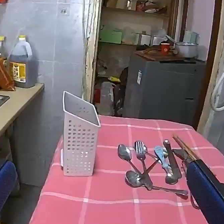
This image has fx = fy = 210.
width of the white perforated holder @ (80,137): 3 in
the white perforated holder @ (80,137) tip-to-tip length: 7 in
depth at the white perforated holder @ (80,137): 16 in
